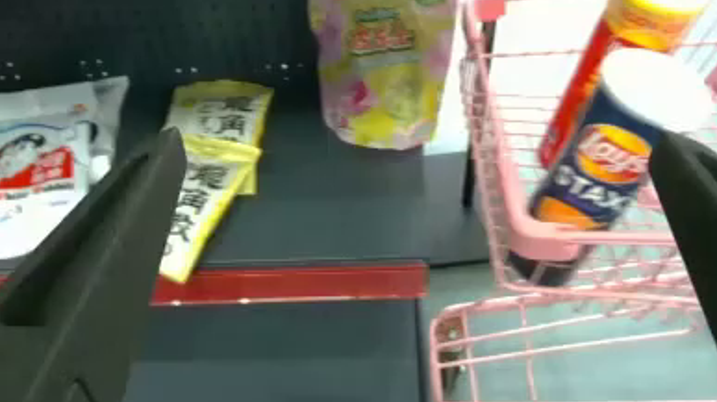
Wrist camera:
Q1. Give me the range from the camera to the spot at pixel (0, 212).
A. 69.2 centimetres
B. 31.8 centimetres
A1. A. 69.2 centimetres

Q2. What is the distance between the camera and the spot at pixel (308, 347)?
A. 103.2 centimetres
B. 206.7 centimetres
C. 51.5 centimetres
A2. A. 103.2 centimetres

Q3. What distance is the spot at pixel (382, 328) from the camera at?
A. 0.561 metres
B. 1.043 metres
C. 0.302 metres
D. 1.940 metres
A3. B. 1.043 metres

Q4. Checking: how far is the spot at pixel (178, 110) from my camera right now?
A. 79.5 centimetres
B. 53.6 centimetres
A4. A. 79.5 centimetres

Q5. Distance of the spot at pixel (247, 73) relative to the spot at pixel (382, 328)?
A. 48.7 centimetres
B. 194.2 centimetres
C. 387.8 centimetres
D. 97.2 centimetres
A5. A. 48.7 centimetres

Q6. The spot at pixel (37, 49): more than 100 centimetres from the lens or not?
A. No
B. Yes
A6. A. No

